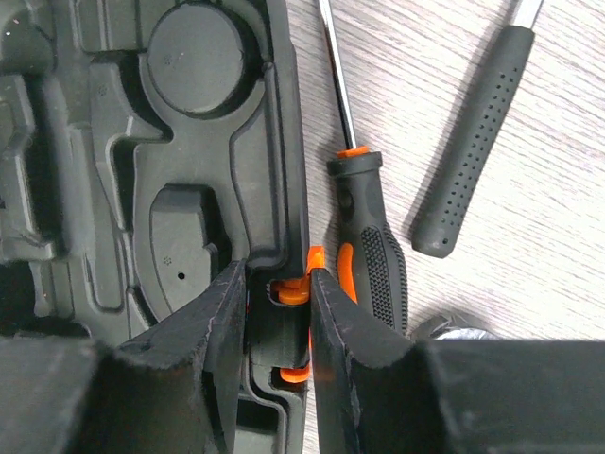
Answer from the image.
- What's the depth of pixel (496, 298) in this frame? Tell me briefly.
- Close to 220 millimetres.
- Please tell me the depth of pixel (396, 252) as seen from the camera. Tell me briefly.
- It's roughly 186 millimetres from the lens.
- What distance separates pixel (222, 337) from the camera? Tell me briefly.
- Close to 89 millimetres.
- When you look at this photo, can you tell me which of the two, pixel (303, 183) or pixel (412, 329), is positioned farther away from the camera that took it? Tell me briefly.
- Pixel (412, 329) is farther.
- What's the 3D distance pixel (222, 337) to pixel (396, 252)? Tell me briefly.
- Close to 115 millimetres.
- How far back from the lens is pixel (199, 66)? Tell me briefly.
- 136 millimetres from the camera.
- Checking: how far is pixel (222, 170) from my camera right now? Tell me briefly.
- I'd estimate 148 millimetres.
